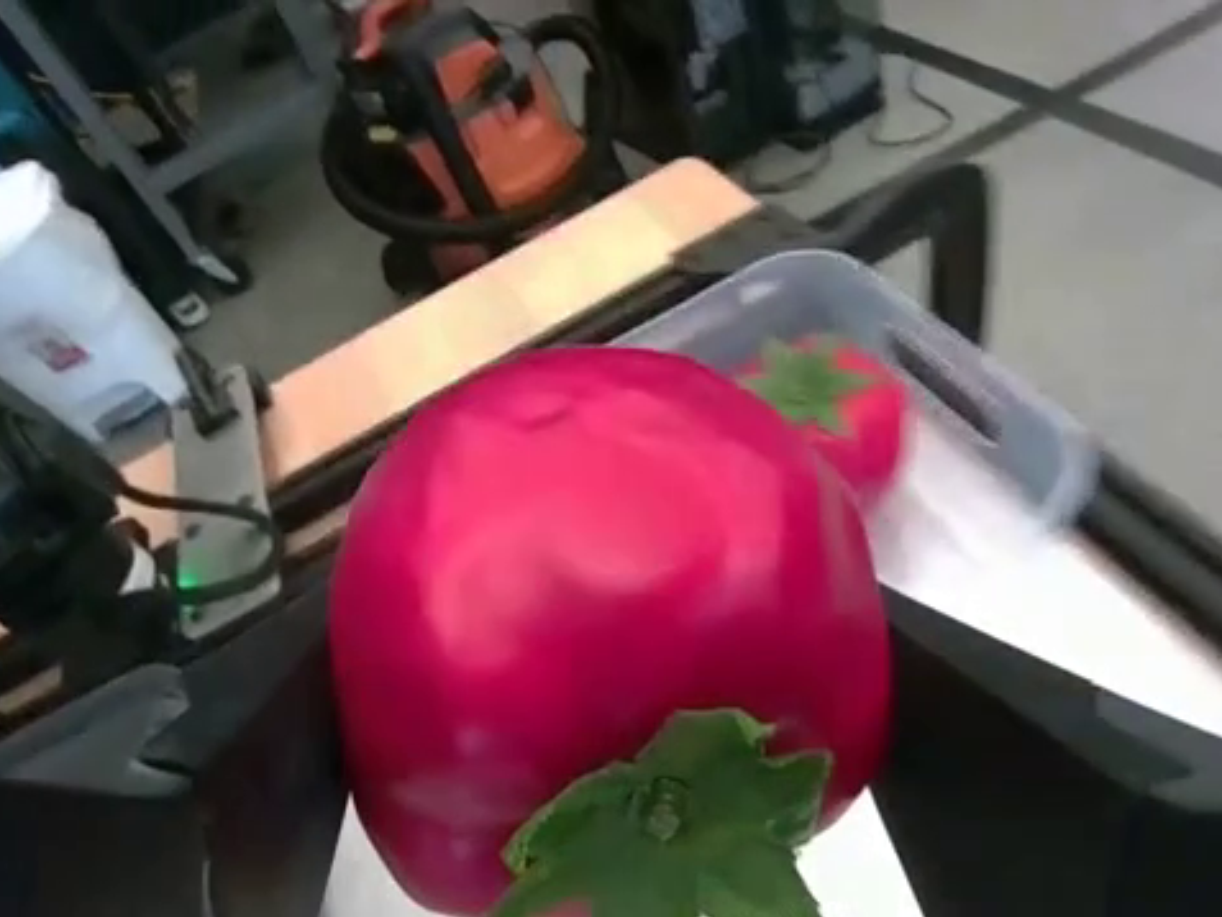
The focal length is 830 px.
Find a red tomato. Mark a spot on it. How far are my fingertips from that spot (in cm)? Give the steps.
Where the fingertips would meet: at (614, 606), depth ≈ 10.9 cm
Red tomato: at (600, 577), depth ≈ 7.8 cm
Forward = object depth - fingertip depth = 7.8 - 10.9 = -3.1 cm
Right of the fingertips ≈ -0.4 cm
Down from the fingertips ≈ -0.8 cm
Distance = √(forward² + right² + down²) = √((-3.1)² + (-0.4)² + (-0.8)²) = 3.2 cm
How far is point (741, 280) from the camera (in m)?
0.298
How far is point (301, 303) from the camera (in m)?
2.213
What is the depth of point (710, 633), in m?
0.077
